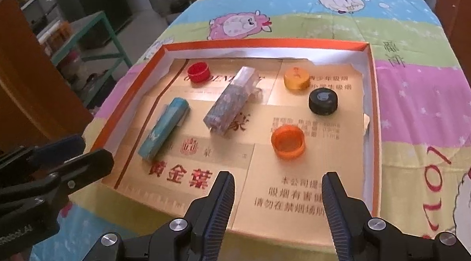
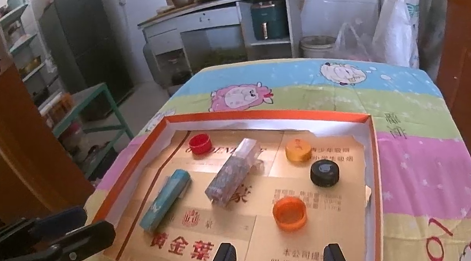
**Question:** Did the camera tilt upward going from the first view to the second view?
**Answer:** Yes.

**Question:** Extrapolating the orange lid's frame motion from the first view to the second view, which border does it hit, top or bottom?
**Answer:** Bottom.

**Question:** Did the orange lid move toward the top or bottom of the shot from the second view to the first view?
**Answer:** Top.

